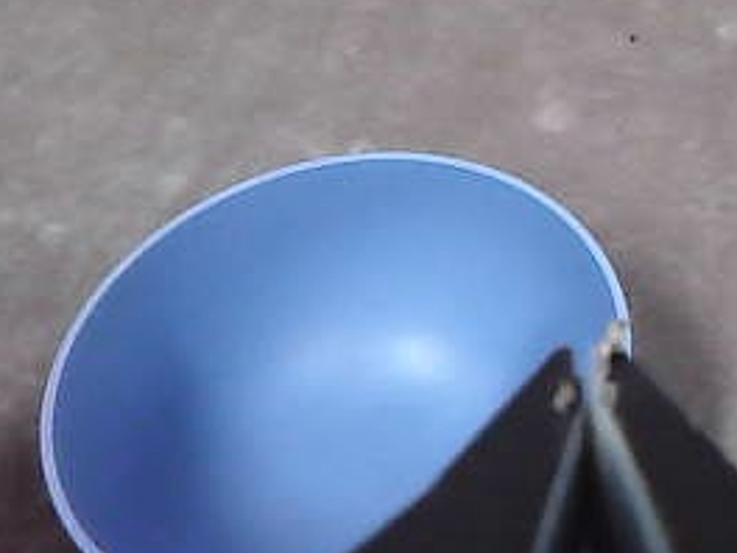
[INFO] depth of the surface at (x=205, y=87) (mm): 523
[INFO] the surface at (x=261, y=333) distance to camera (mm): 396
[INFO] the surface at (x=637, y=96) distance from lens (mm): 484
